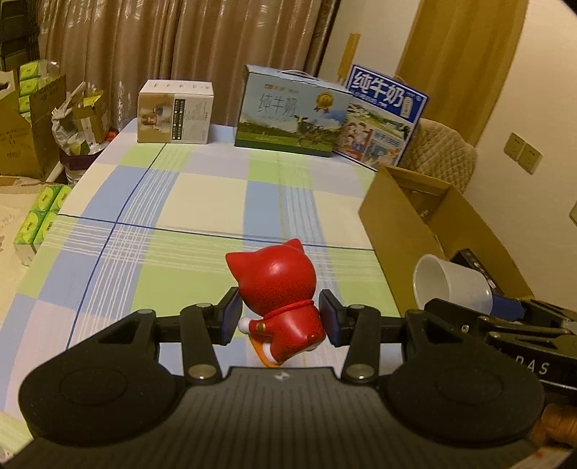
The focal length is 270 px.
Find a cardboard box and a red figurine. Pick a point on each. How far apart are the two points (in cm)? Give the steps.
Cardboard box: pixel (411, 214), depth ~ 38.2 cm
Red figurine: pixel (275, 277), depth ~ 13.6 cm
Gap across the image ~ 20.8 cm
Depth gap = 38.2 - 13.6 = 24.6 cm
Distance = sqrt(gap across the image**2 + depth gap**2) = sqrt(20.8**2 + 24.6**2) = 32.2 cm
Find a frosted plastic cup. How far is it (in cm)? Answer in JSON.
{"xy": [451, 282], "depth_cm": 16.1}
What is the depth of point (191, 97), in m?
0.540
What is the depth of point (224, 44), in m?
1.212
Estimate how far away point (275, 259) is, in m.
0.141
